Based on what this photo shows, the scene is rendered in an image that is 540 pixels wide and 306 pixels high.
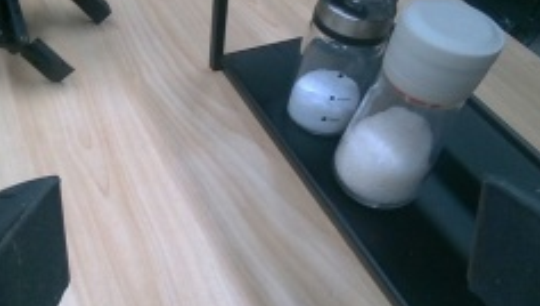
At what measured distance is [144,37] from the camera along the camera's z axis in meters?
0.481

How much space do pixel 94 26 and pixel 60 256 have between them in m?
0.439

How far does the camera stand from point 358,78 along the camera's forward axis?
1.223ft

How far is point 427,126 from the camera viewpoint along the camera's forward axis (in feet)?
1.021

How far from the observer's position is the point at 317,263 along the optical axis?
339 millimetres

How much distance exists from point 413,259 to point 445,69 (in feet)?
0.433

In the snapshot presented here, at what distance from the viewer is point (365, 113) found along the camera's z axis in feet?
1.093

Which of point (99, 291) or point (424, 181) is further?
point (424, 181)

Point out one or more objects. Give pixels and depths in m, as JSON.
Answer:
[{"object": "taller white-capped jar", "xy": [415, 108], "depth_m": 0.302}, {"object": "small metal-lidded shaker", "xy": [342, 62], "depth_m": 0.361}]

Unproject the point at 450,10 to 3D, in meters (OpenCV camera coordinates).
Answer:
(0.100, -0.080, 0.292)

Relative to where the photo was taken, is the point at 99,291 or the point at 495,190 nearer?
the point at 495,190

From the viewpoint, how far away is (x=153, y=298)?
0.301 metres

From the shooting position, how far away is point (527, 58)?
0.560m

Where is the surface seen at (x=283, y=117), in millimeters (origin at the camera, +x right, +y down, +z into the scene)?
(10, -29, 416)

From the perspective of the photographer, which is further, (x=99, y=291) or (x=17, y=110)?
(x=17, y=110)

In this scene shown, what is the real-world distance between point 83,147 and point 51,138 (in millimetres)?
27

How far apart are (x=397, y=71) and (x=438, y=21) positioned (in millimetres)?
33

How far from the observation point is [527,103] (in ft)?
1.652
